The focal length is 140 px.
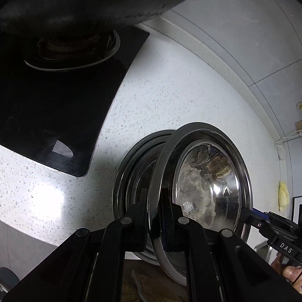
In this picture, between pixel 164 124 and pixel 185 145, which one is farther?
pixel 164 124

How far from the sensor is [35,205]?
11.9 cm

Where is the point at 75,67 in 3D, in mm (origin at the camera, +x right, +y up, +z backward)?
(-119, 133, -173)

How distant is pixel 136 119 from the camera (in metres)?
0.21

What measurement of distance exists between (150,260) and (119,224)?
10.3 centimetres

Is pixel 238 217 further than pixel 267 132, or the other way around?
pixel 267 132

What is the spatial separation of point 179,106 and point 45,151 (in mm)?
240

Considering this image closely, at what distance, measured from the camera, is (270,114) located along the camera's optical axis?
1.730 ft

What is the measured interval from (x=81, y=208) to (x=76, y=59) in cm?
22.5

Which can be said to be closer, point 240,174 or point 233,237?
point 233,237

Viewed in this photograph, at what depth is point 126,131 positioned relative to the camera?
20.1 centimetres

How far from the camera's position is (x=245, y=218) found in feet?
0.54

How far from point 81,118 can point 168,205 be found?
15.2 cm

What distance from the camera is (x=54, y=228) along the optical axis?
0.12 m

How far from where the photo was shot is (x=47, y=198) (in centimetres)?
12.9

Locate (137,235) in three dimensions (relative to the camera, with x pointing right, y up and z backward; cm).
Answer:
(-0.8, -4.7, -7.0)

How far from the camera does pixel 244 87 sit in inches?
17.66
